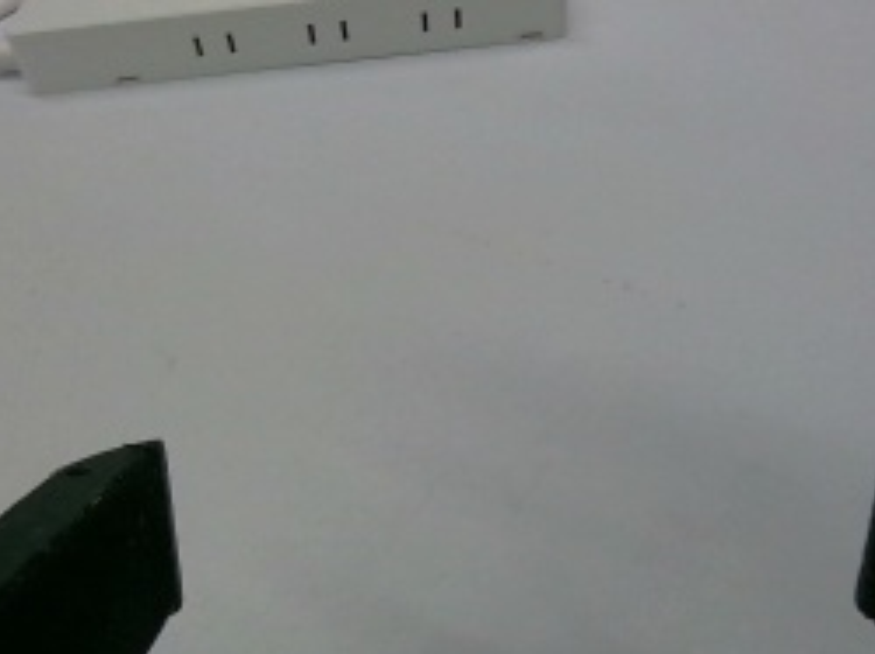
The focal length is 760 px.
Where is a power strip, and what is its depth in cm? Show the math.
Location: (85, 43)
Edges: (12, 47), (467, 47)
Apparent span = 467 - 12 = 455 px
Actual span ≈ 17.2 cm
Depth = focal length · actual span / apparent span = 760 · 17.2 / 455 = 28.7 cm
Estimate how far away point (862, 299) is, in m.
0.189
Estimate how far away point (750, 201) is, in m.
0.218
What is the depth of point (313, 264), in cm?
21.3
